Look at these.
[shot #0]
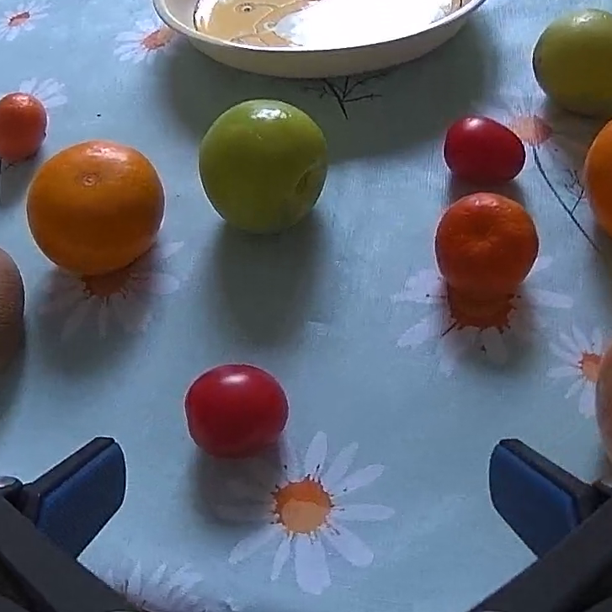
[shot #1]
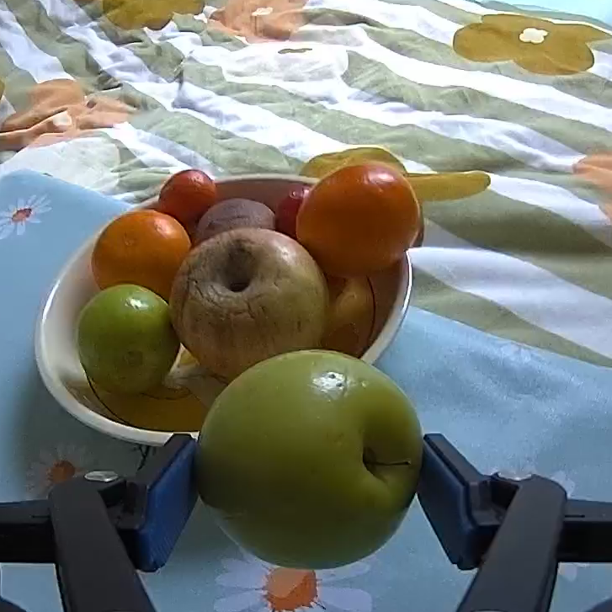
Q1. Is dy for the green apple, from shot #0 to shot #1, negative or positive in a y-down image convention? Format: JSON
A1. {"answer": "positive"}

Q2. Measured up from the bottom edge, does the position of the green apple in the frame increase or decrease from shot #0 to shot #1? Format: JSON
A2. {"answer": "decrease"}

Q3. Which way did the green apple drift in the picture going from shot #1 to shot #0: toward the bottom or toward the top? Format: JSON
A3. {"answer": "toward the top"}

